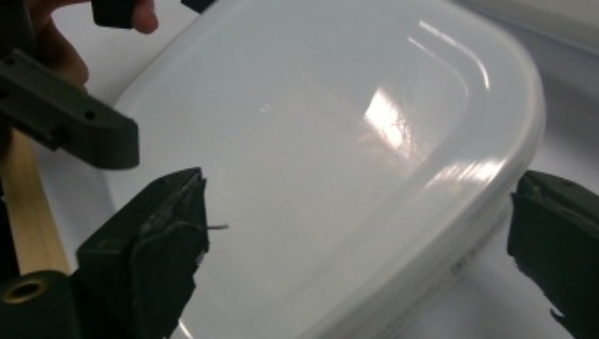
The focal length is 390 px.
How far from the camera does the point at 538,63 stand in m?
0.161

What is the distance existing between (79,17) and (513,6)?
355mm

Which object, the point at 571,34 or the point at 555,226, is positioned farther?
the point at 571,34

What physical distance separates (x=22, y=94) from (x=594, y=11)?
200 millimetres

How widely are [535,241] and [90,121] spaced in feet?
0.380

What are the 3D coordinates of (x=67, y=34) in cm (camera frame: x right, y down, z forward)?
(-20.2, -11.7, 35.1)

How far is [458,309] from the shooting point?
13.1cm

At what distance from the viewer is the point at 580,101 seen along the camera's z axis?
0.481 ft

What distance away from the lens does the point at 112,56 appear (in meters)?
0.304

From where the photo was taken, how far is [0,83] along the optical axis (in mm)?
113

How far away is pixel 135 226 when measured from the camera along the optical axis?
0.064 meters

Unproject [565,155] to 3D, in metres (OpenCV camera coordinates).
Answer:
(0.100, -0.005, 0.140)

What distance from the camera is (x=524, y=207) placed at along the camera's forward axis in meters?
0.085

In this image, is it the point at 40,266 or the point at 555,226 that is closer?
the point at 555,226

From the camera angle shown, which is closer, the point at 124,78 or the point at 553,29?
the point at 553,29

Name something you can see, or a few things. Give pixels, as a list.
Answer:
- container [330,160]

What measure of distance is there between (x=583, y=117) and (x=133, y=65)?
0.900ft

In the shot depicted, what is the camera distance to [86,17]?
1.157 feet
